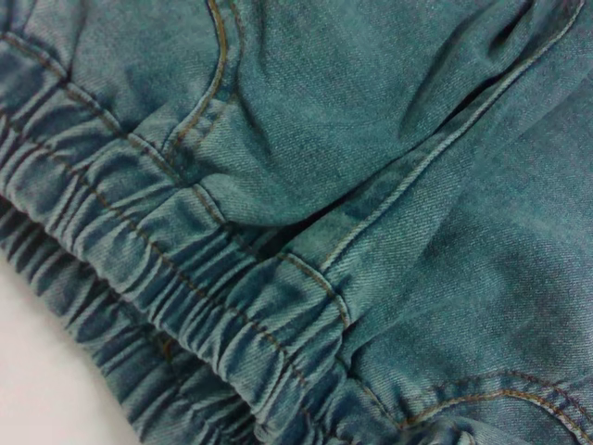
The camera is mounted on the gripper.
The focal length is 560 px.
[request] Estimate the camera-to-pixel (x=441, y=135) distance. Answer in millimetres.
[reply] 236 mm.
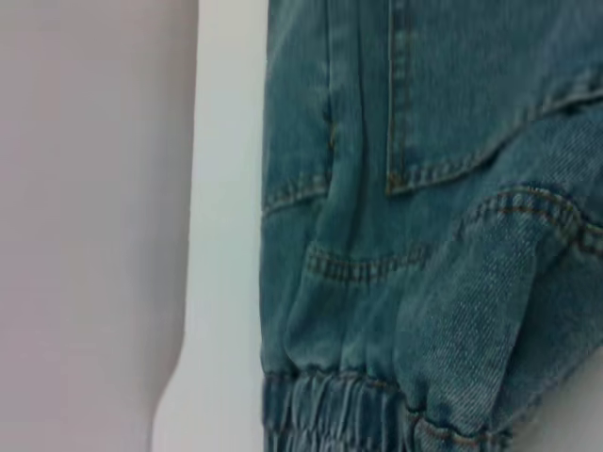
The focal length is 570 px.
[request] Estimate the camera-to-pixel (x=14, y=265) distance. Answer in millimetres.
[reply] 306 mm.
